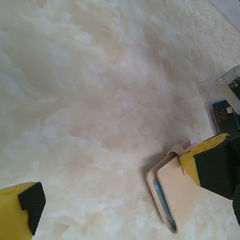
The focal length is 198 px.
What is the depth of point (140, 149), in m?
0.234
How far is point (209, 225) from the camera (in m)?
0.292
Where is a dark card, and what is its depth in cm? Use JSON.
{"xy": [224, 113], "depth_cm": 34.5}
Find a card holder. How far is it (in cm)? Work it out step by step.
Position in the image: (175, 192)
Edges: (168, 151), (182, 226)
Size in pixels = sqrt((182 - 168)^2 + (226 - 151)^2) = 76 px
Real size: about 8.7 cm
Distance from the camera = focal length * real size / size in pixels = 198 * 8.7 / 76 = 22.7 cm
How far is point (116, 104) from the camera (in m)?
0.223
